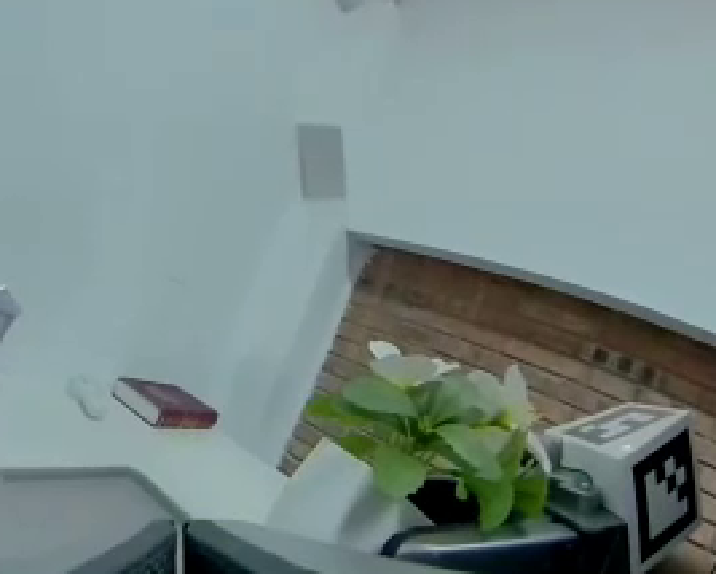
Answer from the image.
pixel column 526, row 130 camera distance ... 115.9 cm
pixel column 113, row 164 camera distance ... 65.4 cm
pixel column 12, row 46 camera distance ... 43.0 cm
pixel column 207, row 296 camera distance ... 96.8 cm
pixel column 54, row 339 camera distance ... 60.2 cm
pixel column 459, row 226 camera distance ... 115.0 cm
